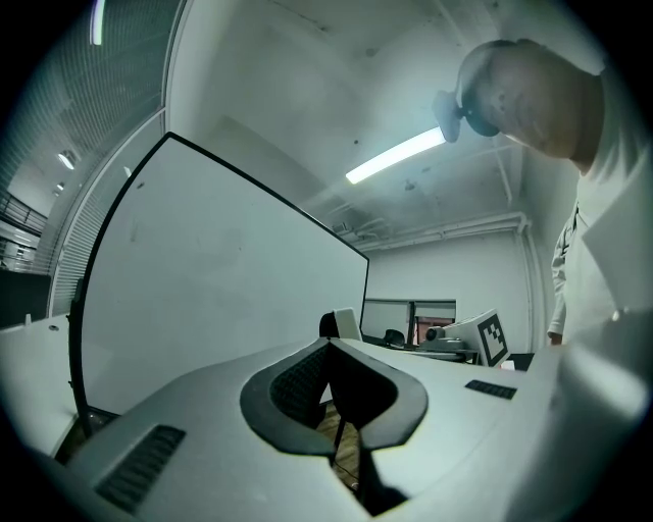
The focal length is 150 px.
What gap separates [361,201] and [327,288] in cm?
237.1

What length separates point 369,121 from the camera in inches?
62.59

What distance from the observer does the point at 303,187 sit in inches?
106.30

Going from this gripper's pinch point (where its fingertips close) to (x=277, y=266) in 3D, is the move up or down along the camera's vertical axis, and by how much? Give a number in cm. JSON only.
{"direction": "up", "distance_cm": 3.4}

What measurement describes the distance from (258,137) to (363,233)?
267.6cm

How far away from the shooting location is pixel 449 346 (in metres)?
0.14

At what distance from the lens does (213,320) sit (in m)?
0.38

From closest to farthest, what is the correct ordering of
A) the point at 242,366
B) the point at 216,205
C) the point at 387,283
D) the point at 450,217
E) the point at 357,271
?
1. the point at 242,366
2. the point at 216,205
3. the point at 357,271
4. the point at 450,217
5. the point at 387,283

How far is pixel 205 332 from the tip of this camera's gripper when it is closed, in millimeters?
465

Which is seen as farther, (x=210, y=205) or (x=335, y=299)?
(x=335, y=299)

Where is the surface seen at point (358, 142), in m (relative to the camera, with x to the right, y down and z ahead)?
(0.468, -1.771, 1.927)

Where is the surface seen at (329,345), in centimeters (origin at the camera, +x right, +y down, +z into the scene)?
(0.1, 5.8, 9.8)

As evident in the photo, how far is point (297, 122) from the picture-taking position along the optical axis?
5.807 ft

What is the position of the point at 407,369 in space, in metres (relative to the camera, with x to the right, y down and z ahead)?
(0.039, 0.053, 0.061)

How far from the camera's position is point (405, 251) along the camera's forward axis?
2.77 meters

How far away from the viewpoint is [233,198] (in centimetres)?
45.2

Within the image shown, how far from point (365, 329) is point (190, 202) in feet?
10.25

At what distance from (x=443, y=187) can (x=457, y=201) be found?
0.38 metres

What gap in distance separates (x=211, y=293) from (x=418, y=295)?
2806mm

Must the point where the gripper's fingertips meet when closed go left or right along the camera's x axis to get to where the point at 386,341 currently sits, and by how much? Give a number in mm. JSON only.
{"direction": "right", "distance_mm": 737}

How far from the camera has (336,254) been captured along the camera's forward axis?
2.627 ft

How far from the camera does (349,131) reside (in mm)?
1789

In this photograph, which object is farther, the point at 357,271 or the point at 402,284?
the point at 402,284

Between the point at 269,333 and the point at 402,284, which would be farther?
the point at 402,284

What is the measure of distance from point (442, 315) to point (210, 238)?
295.3 cm

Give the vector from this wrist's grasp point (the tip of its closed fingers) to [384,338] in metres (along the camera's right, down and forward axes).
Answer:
(0.734, 0.958, 1.704)

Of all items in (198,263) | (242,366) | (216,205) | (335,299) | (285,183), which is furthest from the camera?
(285,183)
